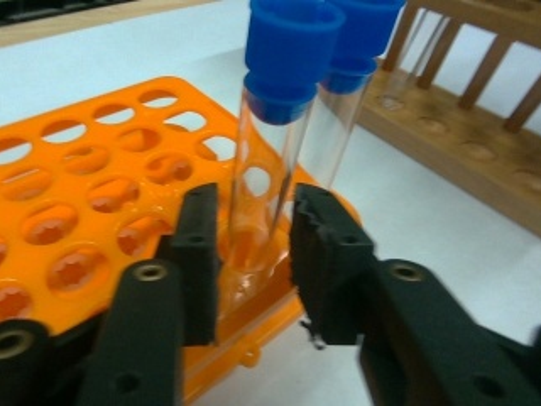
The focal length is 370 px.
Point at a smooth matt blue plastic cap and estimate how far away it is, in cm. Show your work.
Position in the image: (295, 26)
Opposite edges: (245, 57), (328, 65)
Size in pixels = √((328 - 245)² + (65 - 57)²) = 83 px
True size ≈ 1.3 cm
Distance = focal length × true size / size in pixels = 370 × 1.3 / 83 = 5.8 cm
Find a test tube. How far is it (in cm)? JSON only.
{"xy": [333, 129], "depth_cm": 9.5}
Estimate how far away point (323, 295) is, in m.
0.08
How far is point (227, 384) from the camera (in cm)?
13.2
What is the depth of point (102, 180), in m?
0.13
